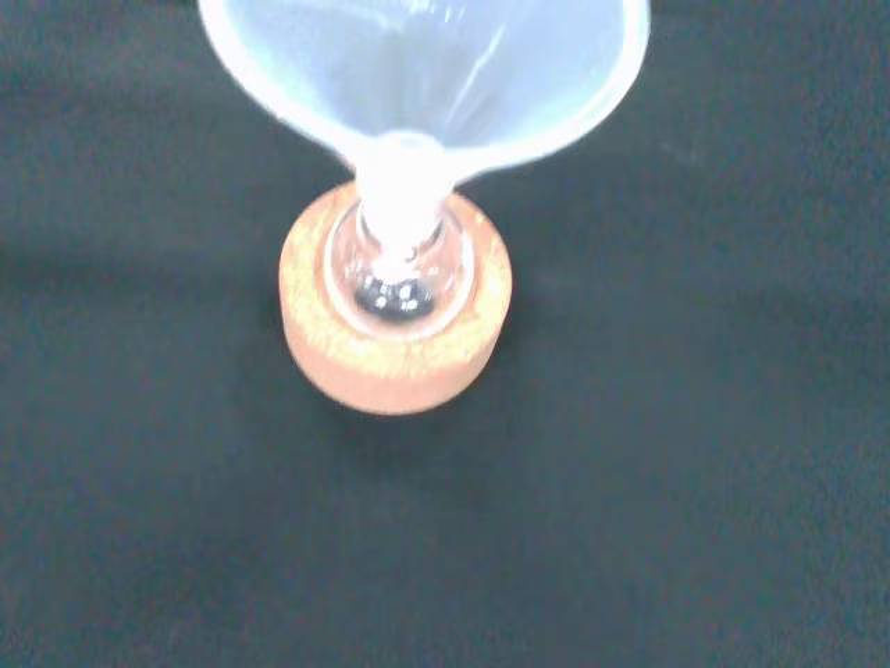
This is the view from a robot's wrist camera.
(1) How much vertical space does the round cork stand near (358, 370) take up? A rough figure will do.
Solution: about 31 mm
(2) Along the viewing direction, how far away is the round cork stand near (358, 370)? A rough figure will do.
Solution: about 270 mm
